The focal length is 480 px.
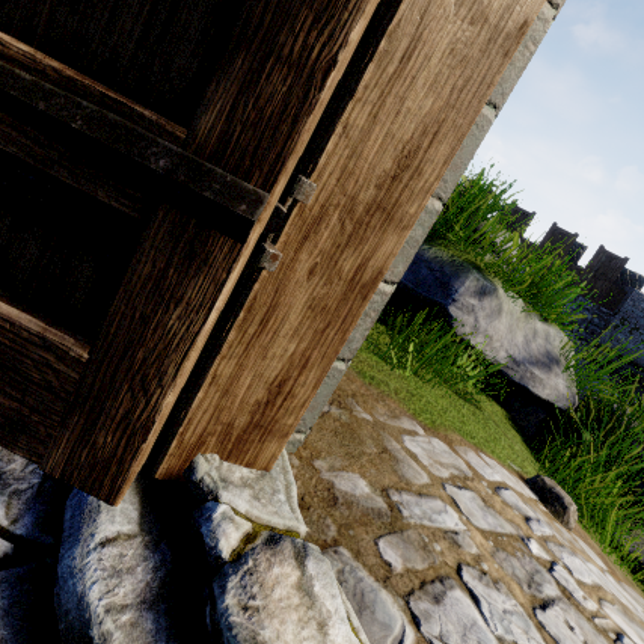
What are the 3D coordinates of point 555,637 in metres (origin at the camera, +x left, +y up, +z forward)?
(-0.81, -1.09, 1.94)

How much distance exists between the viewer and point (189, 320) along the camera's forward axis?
1.09 m

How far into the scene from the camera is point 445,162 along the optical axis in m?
1.42

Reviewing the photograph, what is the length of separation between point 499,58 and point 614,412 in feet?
16.0

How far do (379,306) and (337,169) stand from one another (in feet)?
2.40

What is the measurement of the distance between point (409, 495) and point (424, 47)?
176 centimetres

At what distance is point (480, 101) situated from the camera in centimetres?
136

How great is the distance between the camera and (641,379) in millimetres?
21841

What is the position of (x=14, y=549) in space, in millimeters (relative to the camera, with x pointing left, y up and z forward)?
(861, -628, 1359)

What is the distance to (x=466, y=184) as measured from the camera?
613 cm

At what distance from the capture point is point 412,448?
266 centimetres

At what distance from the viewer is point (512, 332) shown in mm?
5041

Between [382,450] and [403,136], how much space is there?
5.22ft

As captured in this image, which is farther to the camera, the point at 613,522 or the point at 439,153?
the point at 613,522

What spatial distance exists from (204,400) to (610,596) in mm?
2159

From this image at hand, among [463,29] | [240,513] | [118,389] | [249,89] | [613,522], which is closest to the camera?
[249,89]

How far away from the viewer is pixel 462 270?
4.69m

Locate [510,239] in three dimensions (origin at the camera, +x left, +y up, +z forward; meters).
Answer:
(-1.96, 0.90, 5.21)

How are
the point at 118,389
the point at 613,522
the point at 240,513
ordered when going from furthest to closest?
the point at 613,522 → the point at 240,513 → the point at 118,389

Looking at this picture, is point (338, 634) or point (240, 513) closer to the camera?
point (338, 634)

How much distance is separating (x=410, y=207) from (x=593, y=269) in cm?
2280

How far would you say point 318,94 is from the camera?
0.94 metres

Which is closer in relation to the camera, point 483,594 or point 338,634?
point 338,634
